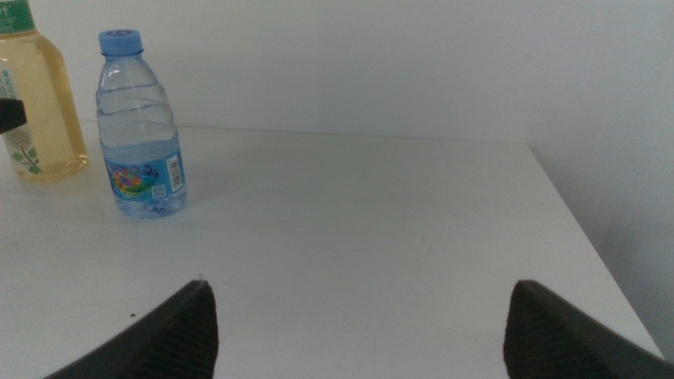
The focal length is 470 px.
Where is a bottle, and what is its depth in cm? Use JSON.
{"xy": [134, 115], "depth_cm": 39.9}
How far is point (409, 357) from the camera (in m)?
0.310
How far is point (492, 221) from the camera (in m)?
0.458
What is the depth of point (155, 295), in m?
0.356
